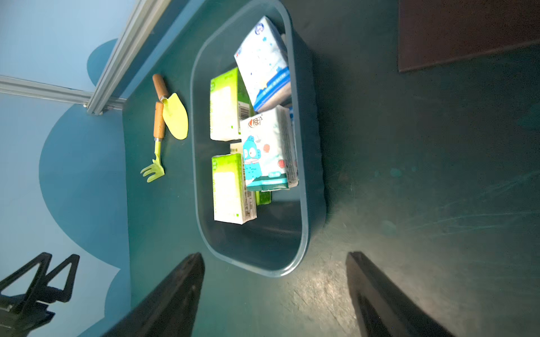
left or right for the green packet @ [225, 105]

Left.

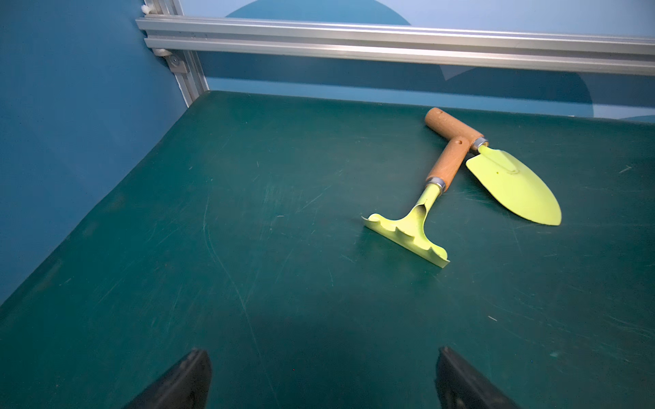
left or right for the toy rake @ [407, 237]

Right.

